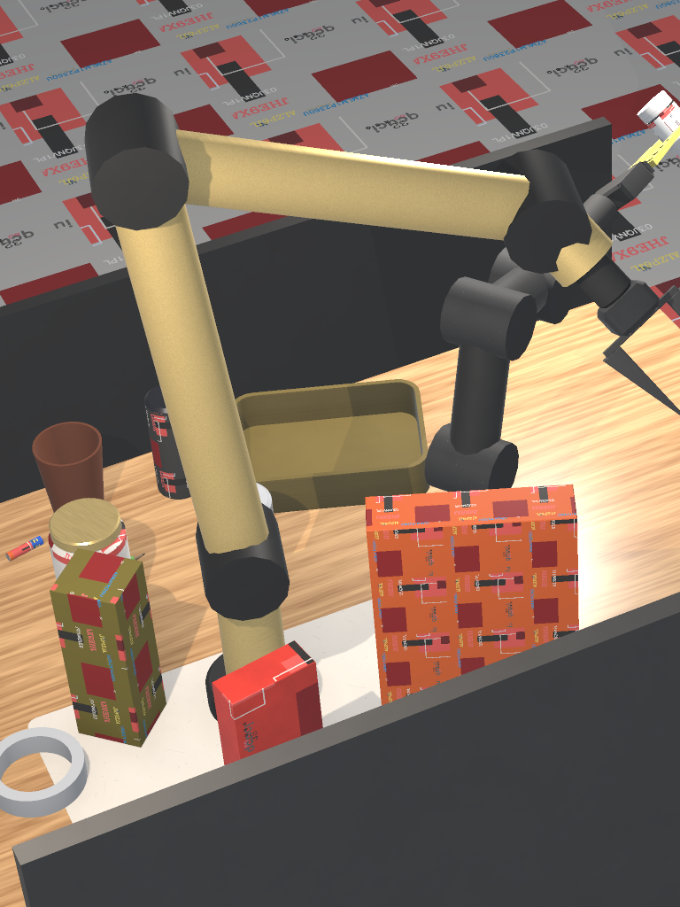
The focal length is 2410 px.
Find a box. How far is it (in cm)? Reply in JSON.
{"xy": [109, 647], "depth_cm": 237.4}
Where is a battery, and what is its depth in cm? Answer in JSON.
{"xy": [24, 548], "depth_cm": 269.7}
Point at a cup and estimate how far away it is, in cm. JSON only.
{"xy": [70, 462], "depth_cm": 273.1}
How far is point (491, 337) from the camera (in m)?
2.50
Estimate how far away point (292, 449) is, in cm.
280.7
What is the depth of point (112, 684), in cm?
241.0
